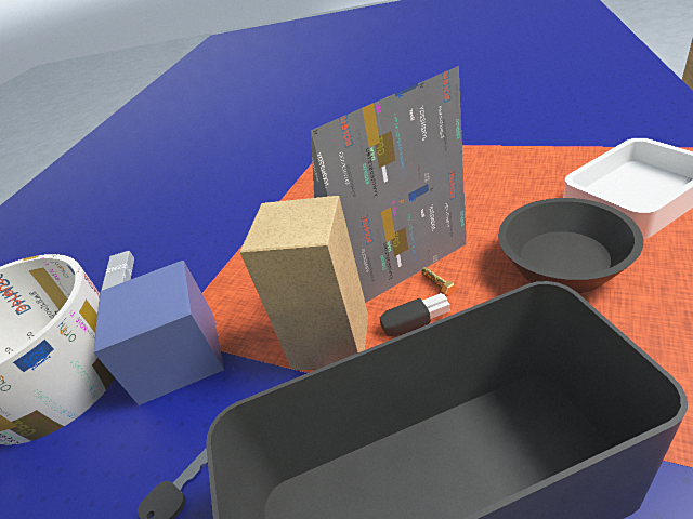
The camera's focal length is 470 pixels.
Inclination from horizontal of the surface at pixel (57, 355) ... 88 deg
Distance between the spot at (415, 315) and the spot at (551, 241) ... 11.9 cm
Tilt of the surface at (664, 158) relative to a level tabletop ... 90 deg
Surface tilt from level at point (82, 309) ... 89 deg
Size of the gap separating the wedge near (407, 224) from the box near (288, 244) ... 0.9 cm
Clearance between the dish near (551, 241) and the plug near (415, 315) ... 4.8 cm
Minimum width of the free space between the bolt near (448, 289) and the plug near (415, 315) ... 0.5 cm
